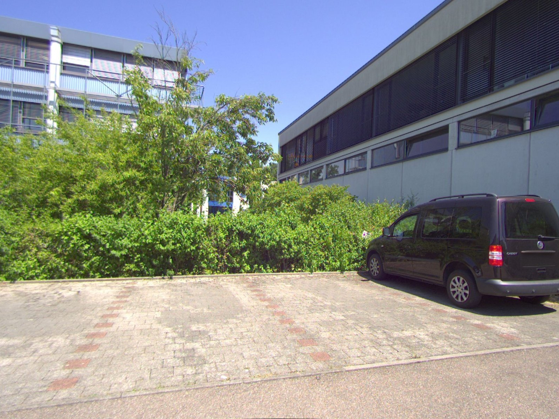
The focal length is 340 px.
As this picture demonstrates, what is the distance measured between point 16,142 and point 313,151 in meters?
20.0

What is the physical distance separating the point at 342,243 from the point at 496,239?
4.49 meters

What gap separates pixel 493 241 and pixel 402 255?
2.07 metres

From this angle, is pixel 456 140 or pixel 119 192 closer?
pixel 119 192

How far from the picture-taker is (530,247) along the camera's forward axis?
5.33m

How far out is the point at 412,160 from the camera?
14426 mm

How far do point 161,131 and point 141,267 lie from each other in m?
3.10

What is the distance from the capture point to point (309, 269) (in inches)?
342

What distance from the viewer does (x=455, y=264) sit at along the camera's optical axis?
6094 mm

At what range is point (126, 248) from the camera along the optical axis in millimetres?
7638

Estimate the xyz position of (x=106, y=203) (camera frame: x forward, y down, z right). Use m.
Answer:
(8.07, -0.14, -4.05)

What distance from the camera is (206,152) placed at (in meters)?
11.4

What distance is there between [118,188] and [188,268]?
252 centimetres

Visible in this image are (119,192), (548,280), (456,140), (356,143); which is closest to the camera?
(548,280)

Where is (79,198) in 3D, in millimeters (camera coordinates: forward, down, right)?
(8653, -273, -5003)

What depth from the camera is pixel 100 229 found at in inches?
295

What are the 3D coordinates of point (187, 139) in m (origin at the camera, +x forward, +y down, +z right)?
(8.82, -1.71, -2.35)

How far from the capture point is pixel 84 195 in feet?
25.2

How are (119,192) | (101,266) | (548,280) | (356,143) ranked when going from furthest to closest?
(356,143)
(119,192)
(101,266)
(548,280)

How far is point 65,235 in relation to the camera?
7341 mm

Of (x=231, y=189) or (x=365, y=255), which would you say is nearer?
(x=365, y=255)

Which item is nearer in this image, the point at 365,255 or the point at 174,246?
the point at 174,246

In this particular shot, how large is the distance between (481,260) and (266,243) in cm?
467
